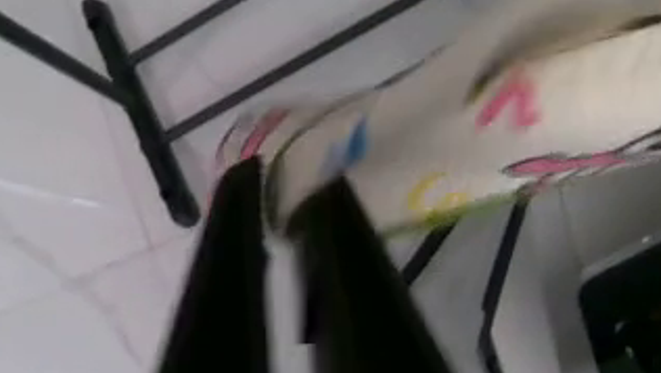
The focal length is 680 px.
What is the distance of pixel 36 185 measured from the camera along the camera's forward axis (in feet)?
3.495

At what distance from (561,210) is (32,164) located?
808 millimetres

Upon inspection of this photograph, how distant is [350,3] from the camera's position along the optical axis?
41.05 inches

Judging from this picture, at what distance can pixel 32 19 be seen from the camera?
111.5 centimetres

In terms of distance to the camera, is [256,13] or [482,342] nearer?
[482,342]

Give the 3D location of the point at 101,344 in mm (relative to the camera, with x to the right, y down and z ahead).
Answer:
(-354, 246, 1006)

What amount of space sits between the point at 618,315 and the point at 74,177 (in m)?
0.790

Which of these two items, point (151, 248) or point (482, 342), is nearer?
point (482, 342)

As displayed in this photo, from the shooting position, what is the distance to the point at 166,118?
1054 mm

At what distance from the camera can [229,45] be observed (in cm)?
105.8

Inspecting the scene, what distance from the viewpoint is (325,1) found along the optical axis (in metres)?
1.048

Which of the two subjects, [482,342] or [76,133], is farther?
[76,133]

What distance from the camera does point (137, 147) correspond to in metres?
1.051

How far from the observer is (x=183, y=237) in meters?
1.013

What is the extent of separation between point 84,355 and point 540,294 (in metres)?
0.679

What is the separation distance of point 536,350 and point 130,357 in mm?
595

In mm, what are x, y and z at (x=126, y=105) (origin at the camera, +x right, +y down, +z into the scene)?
(-308, -122, 996)

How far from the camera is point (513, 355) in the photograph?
0.699m

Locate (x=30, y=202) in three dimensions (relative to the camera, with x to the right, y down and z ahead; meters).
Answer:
(-0.496, 0.026, 1.061)

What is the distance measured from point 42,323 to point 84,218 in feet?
0.594

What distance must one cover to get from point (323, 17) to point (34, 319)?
2.154ft
